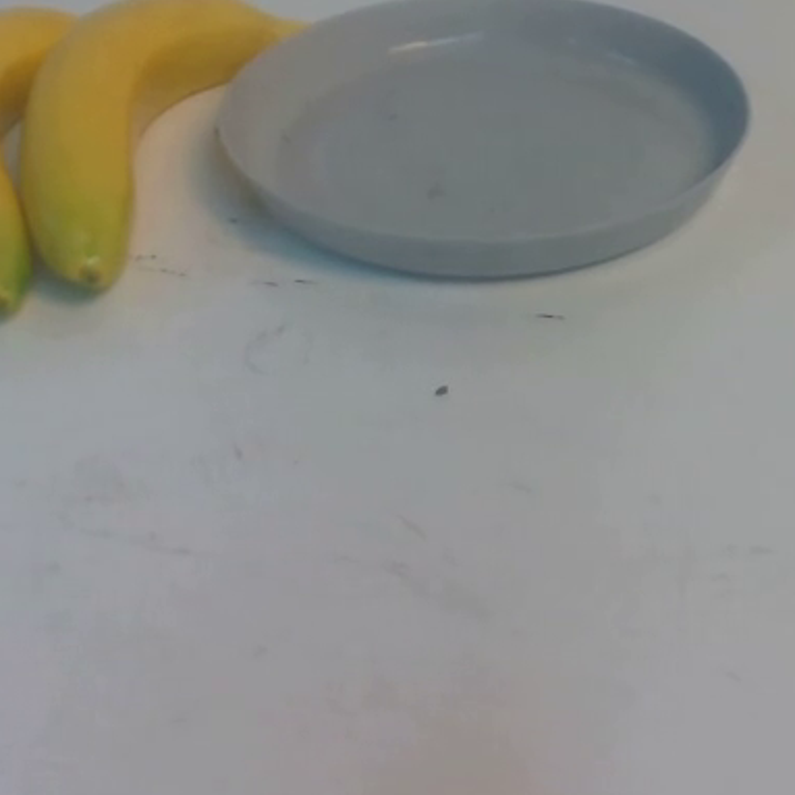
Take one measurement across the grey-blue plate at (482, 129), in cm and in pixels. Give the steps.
True size ≈ 18.5 cm
Edge pixels: (218, 136), (744, 136)
Size in pixels = 744 - 218 = 526 px
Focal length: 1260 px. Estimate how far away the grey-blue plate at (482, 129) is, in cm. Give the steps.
Depth = focal length · true size / size in pixels = 1260 · 18.5 / 526 = 44.3 cm
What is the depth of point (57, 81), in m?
0.419
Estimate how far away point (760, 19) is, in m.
0.559
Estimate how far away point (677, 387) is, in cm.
36.5
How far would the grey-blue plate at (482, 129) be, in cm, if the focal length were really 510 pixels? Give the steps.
Depth = focal length · true size / size in pixels = 510 · 18.5 / 526 = 17.9 cm
